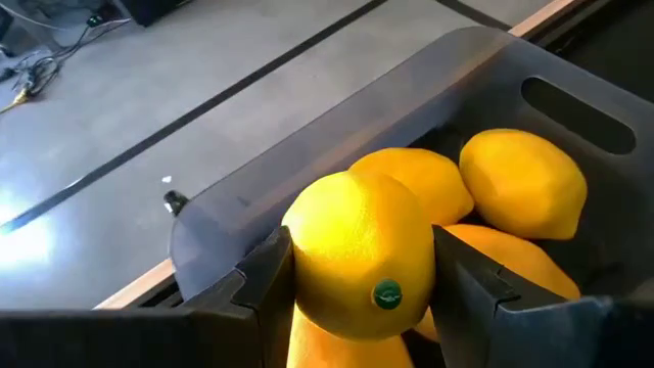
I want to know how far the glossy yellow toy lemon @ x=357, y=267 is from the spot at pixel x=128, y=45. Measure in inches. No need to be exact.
100 inches
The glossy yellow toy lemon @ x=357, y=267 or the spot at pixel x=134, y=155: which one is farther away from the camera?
The spot at pixel x=134, y=155
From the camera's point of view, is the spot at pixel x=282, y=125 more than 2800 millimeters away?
Nope
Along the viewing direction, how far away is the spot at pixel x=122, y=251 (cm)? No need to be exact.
128 centimeters
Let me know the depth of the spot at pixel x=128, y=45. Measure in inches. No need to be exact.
81 inches
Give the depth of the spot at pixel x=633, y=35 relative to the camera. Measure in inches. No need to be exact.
10 inches
